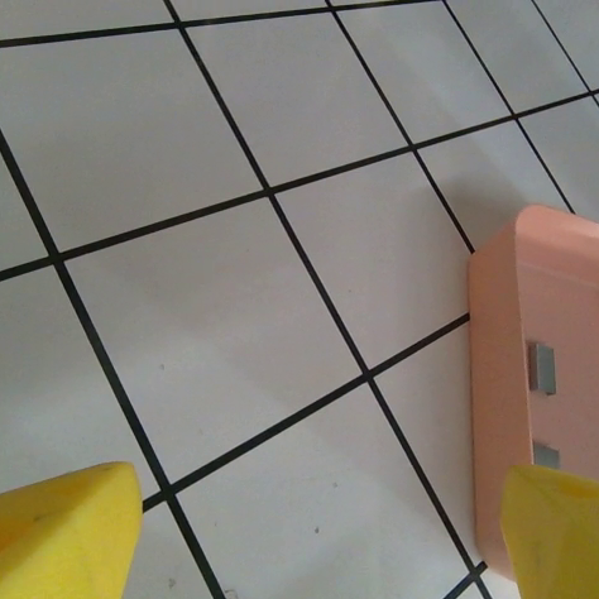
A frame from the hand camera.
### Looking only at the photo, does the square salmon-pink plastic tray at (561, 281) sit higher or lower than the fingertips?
higher

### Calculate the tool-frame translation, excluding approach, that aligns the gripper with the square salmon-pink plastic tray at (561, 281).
right by 14.7cm and down by 4.8cm

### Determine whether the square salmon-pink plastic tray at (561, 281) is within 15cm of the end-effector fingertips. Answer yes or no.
no

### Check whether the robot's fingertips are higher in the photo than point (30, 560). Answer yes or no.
yes

